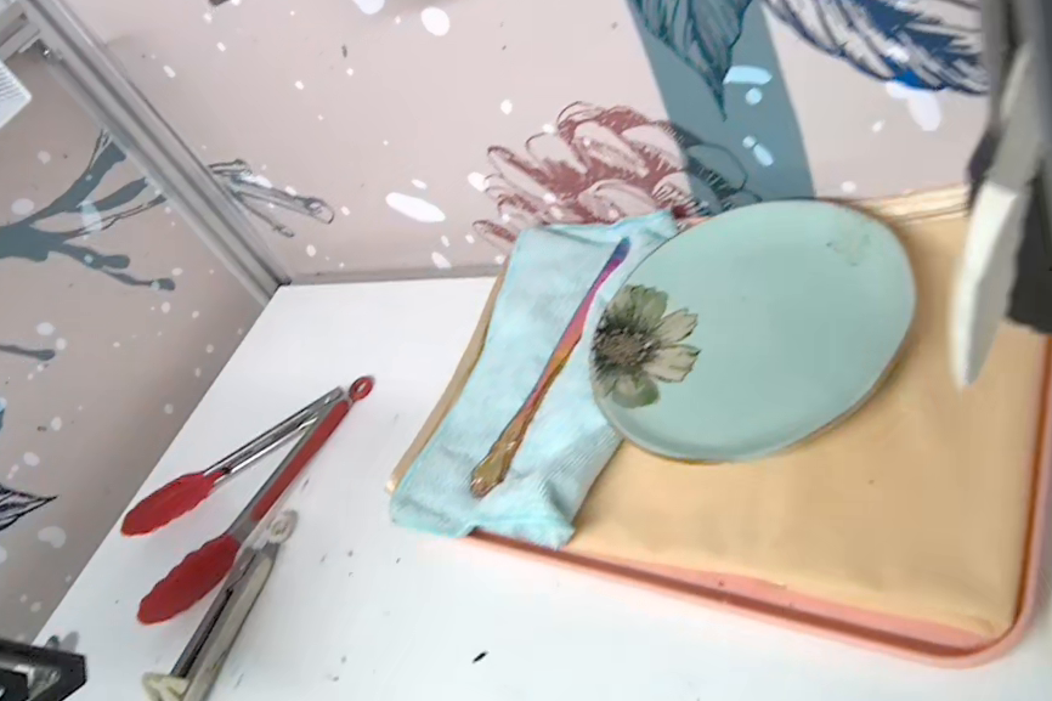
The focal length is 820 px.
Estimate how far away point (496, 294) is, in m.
0.665
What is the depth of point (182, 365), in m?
0.919
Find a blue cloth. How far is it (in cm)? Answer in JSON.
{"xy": [565, 250], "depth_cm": 65.6}
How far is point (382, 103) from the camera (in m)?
0.715
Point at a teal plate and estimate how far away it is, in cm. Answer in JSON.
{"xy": [751, 332], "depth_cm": 51.2}
